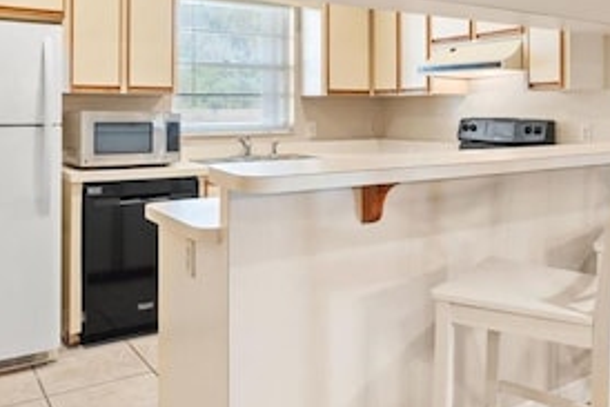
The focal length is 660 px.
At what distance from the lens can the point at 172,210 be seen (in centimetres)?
224

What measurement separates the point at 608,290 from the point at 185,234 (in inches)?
47.5

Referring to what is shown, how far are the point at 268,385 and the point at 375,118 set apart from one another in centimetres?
365

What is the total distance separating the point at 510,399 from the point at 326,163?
1.26 meters

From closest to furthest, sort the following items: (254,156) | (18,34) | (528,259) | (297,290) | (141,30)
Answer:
(297,290)
(528,259)
(18,34)
(141,30)
(254,156)

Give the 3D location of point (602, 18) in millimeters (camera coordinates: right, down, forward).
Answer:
(1386, -855, 2817)

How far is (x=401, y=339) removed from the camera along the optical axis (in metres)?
2.21

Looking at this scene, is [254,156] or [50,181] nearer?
[50,181]

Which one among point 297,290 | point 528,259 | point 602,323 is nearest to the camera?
point 602,323

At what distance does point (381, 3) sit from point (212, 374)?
1341 millimetres

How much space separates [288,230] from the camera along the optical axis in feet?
6.38

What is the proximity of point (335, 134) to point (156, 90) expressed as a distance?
1614 mm

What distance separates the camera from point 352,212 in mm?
2046

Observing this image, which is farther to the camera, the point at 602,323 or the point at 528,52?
the point at 528,52

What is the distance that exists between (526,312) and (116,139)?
277 cm

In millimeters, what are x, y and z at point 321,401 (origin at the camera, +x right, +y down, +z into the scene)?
(65, 581, 2085)

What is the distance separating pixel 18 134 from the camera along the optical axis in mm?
3346

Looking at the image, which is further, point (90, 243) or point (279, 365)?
point (90, 243)

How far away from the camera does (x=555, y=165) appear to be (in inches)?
83.4

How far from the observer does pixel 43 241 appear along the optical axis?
348 centimetres

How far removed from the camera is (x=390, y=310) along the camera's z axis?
2.18 meters

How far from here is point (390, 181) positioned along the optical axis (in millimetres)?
1834

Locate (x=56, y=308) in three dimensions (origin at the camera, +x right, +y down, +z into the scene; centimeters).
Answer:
(-121, 49, 357)
